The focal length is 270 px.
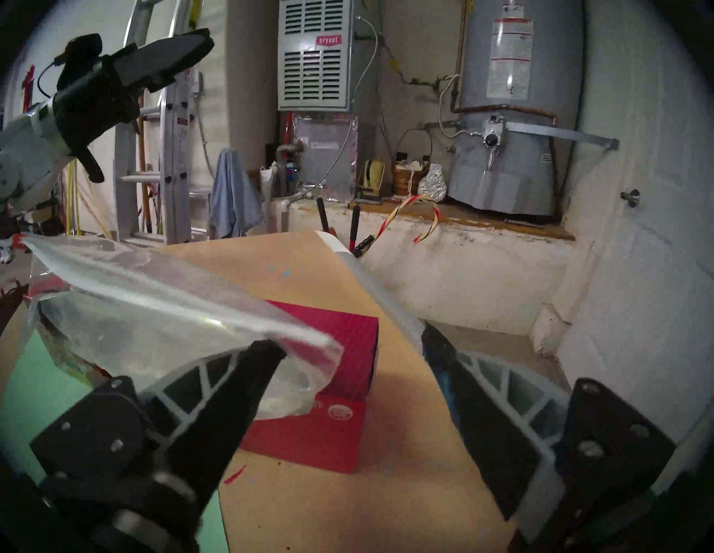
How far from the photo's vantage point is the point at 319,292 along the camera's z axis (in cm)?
32.8

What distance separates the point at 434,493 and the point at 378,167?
1.512m

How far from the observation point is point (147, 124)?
56.84 inches

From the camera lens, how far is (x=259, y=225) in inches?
55.83

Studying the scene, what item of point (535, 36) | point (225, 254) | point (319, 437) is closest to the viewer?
point (319, 437)

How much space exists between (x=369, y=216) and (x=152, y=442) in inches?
51.33

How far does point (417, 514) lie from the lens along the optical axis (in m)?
0.133

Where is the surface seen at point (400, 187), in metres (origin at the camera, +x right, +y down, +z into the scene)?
(0.275, -0.487, 1.578)

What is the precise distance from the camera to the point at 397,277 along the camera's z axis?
4.780ft

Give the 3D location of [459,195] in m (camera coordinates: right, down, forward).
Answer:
(0.561, -0.396, 1.403)

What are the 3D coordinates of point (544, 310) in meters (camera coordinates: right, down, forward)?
(0.995, 0.212, 1.314)

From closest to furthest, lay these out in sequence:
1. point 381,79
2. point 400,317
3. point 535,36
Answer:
point 400,317
point 535,36
point 381,79

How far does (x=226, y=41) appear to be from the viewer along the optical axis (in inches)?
44.25

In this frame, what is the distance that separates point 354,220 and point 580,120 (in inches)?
50.57

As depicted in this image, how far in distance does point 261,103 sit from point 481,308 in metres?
1.739

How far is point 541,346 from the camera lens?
128.9 cm

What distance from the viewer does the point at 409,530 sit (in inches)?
4.94

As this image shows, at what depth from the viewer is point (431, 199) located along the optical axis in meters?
1.183

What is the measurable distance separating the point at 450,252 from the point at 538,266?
44.0 cm

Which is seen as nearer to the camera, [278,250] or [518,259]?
[278,250]

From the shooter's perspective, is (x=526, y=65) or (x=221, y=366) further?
(x=526, y=65)

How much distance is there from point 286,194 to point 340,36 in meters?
0.844
